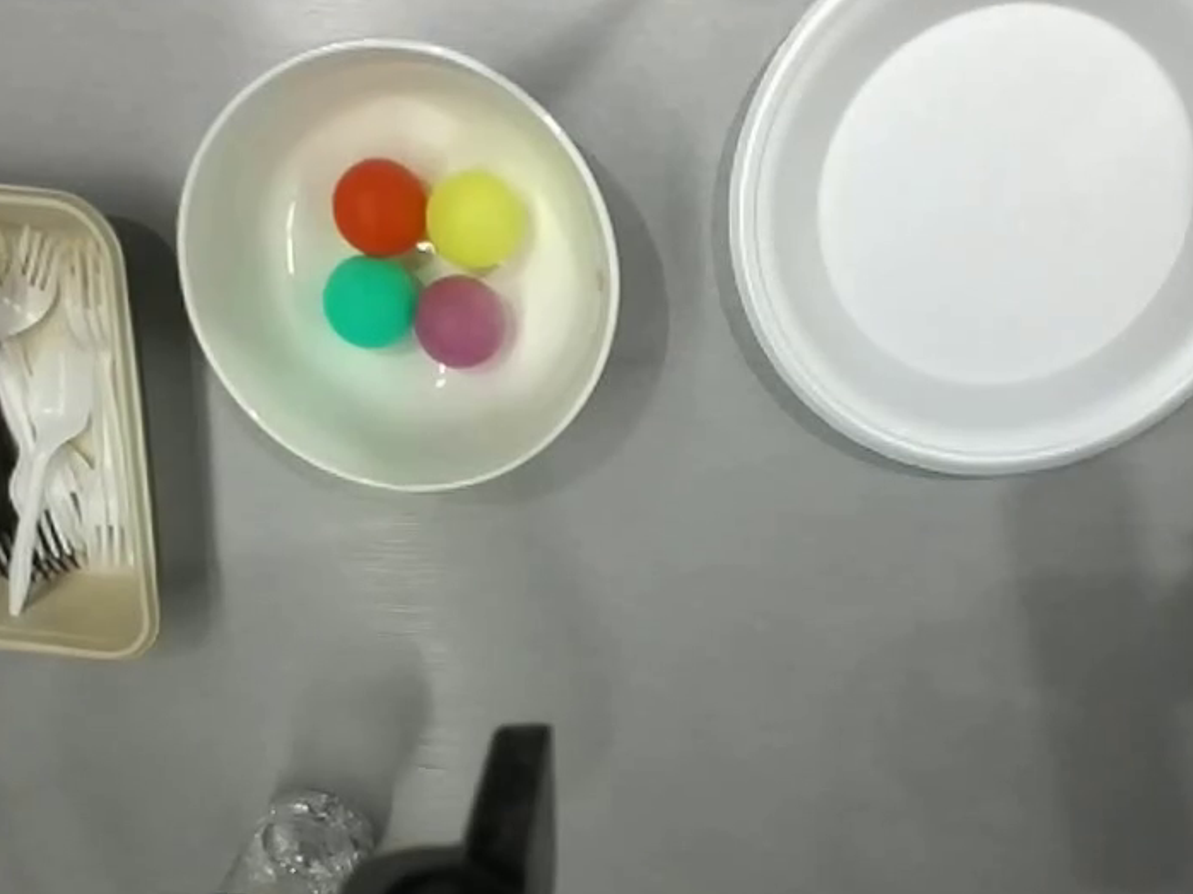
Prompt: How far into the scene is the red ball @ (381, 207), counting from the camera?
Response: 20.2 inches.

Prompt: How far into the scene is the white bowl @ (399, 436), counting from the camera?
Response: 21.8 inches.

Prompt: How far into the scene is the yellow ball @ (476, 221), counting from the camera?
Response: 20.2 inches.

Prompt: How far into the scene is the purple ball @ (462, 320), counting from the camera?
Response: 20.9 inches.

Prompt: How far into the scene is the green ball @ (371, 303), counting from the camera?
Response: 20.8 inches.

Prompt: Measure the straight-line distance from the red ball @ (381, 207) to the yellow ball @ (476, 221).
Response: 1.6 inches.

